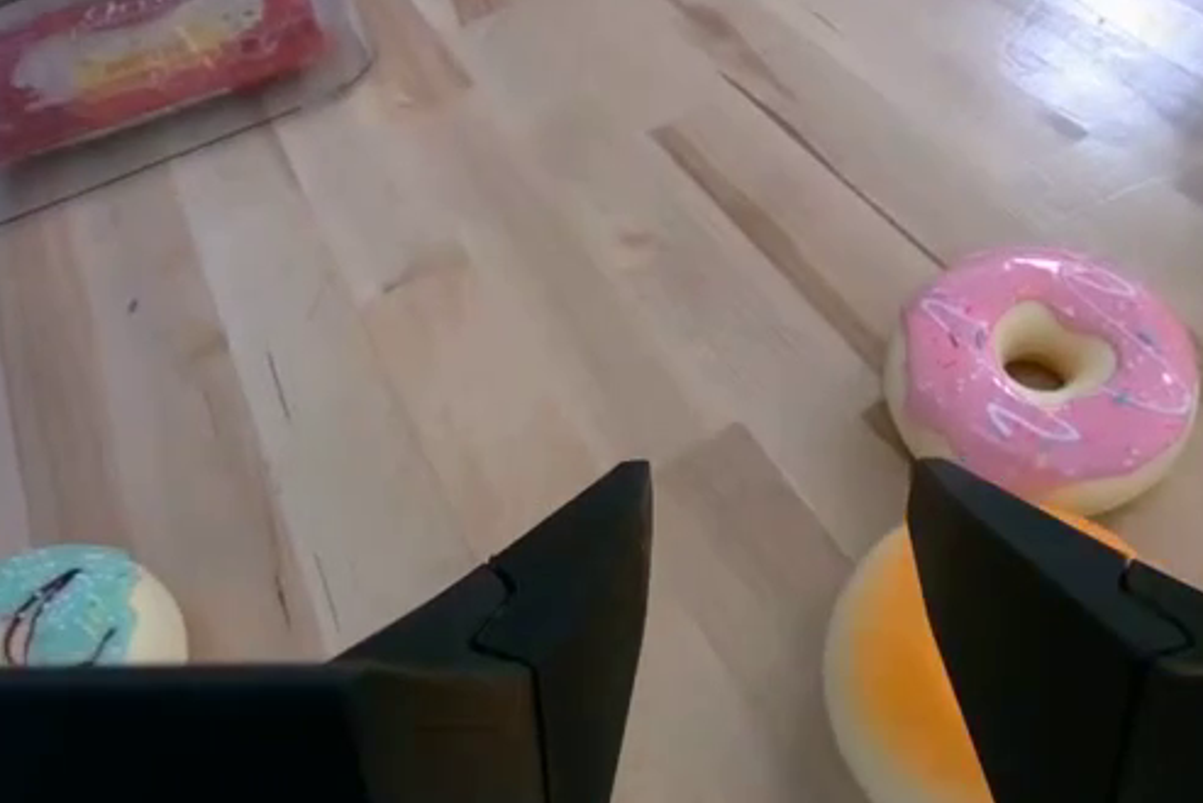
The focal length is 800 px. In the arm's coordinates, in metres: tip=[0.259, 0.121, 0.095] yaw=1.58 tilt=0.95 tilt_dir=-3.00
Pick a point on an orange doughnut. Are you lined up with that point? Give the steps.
Orange doughnut: at (908, 652)
Going straight down, the gripper lands at: (836, 657)
Offset right in the picture ≈ 0.016 m
Offset up in the picture ≈ 0.000 m
Picture right, in the arm's axes = (cos(yaw), sin(yaw)) = (cos(1.58), sin(1.58)) = (-0.009, 1.000)
Picture up, in the arm's axes = (-sin(yaw), cos(yaw)) = (-1.000, -0.009)
Move = offset right × picture right + offset up × picture up = 0.016 × (-0.009, 1.000) + 0.000 × (-1.000, -0.009) = (0.000, 0.016) m
Goal = tip + move = (0.259, 0.121) + (0.000, 0.016) = (0.259, 0.137) m
Distance to move = √(0.000² + 0.016²) = 0.016 m
Lined up (within 0.02 m)? 0.016 < 0.02, so yes
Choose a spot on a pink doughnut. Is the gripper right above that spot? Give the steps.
Pink doughnut: at (1043, 372)
Going straight down, the gripper lands at: (836, 657)
Offset right in the picture ≈ 0.066 m
Offset up in the picture ≈ 0.083 m
Picture right, in the arm's axes = (cos(yaw), sin(yaw)) = (cos(1.58), sin(1.58)) = (-0.009, 1.000)
Picture up, in the arm's axes = (-sin(yaw), cos(yaw)) = (-1.000, -0.009)
Move = offset right × picture right + offset up × picture up = 0.066 × (-0.009, 1.000) + 0.083 × (-1.000, -0.009) = (-0.084, 0.065) m
Goal = tip + move = (0.259, 0.121) + (-0.084, 0.065) = (0.175, 0.186) m
Distance to move = √((-0.084)² + 0.065²) = 0.106 m
Lined up (within 0.02 m)? 0.106 ≥ 0.02, so no
